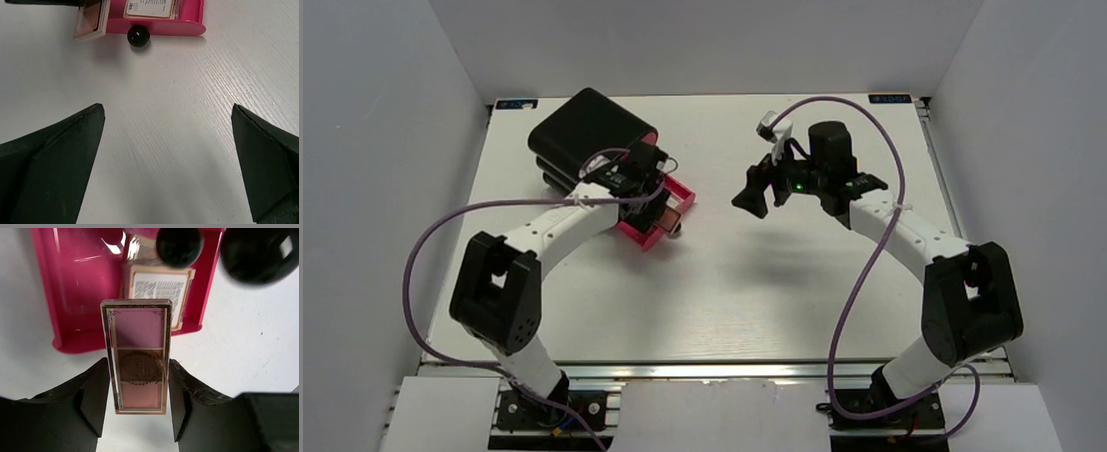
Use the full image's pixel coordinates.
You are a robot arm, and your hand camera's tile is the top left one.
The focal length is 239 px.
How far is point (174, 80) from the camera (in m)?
0.32
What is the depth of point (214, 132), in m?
0.30
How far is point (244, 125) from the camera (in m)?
0.12
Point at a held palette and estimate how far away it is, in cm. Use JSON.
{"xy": [92, 17], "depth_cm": 25.2}
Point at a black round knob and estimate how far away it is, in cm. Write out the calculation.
Pixel: (138, 36)
Opposite edges: (127, 36), (150, 36)
Span in the image = 150 - 127 = 23 px
Real span ≈ 3.0 cm
Distance from the camera = focal length × real span / span in the image = 239 × 3.0 / 23 = 31.2 cm
